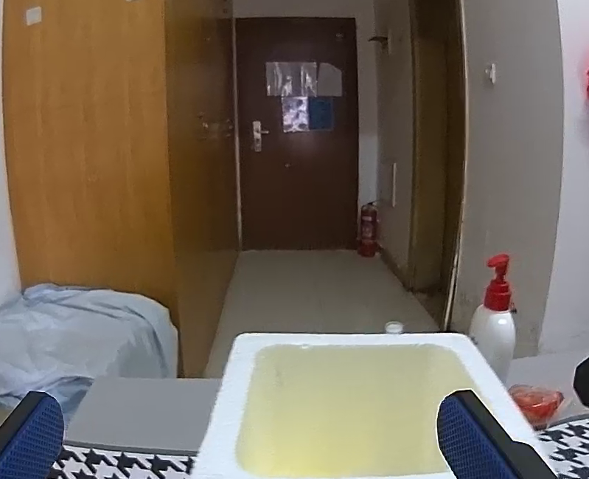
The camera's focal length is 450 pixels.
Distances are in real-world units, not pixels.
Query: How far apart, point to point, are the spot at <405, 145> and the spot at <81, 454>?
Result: Straight line: 2.95m.
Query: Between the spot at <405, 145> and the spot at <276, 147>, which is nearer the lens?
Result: The spot at <405, 145>.
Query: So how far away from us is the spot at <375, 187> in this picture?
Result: Looks like 3.95m.
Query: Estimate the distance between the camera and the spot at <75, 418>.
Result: About 0.46m.
